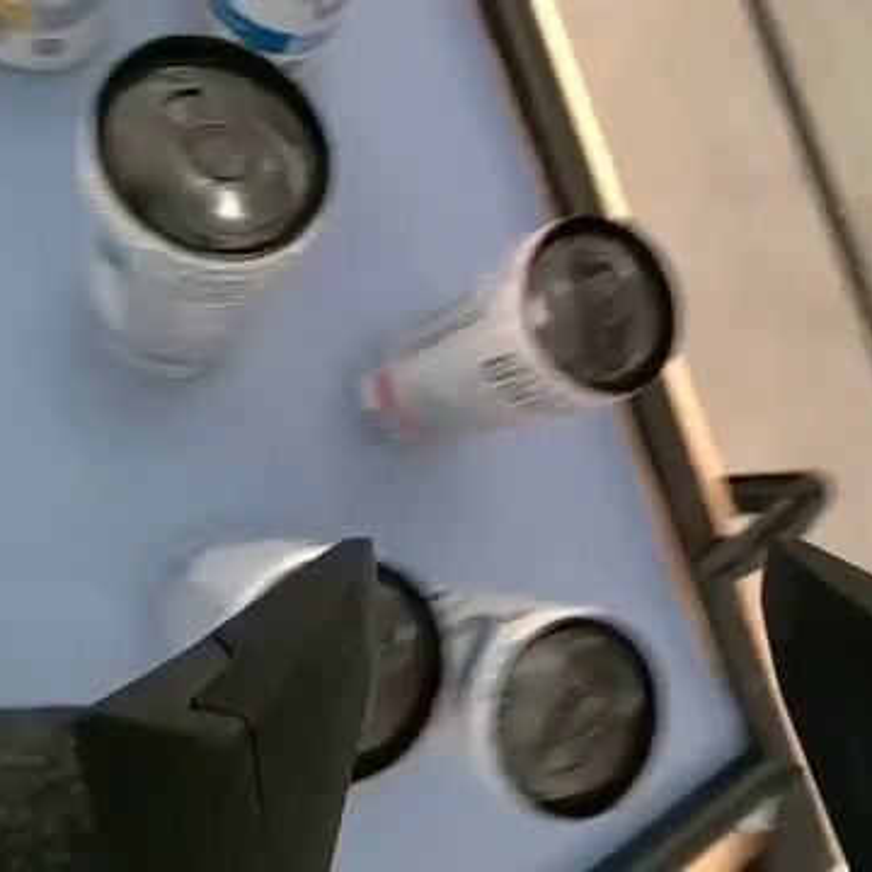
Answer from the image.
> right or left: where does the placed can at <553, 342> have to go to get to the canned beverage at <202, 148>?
left
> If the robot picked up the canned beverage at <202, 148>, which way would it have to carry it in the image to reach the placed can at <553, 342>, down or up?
down
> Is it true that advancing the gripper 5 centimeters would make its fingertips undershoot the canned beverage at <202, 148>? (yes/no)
yes
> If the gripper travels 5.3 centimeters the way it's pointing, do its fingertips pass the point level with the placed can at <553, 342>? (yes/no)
no
